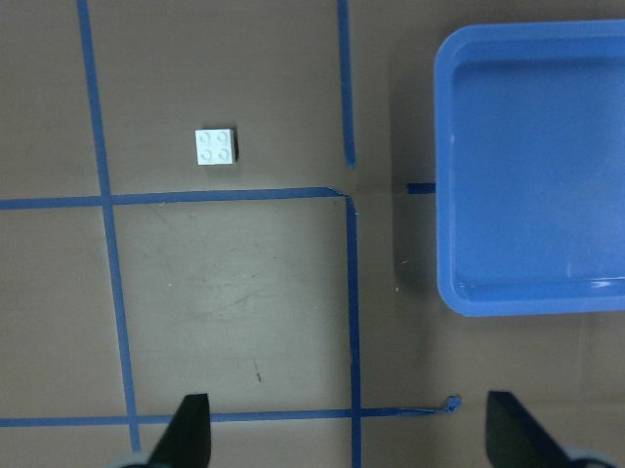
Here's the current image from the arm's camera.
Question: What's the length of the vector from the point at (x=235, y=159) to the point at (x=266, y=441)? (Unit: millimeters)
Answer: Roughly 313 mm.

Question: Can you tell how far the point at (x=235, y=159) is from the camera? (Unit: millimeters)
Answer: About 450 mm.

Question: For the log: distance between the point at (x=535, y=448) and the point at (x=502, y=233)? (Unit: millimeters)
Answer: I get 389 mm.

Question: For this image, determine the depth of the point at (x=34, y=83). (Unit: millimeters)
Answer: Maybe 431 mm.

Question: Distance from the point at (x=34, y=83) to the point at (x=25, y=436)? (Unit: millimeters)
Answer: Looks like 389 mm.

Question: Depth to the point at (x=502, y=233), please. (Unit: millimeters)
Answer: The point at (x=502, y=233) sits about 469 mm away.

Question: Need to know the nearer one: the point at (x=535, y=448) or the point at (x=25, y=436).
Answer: The point at (x=535, y=448) is closest.

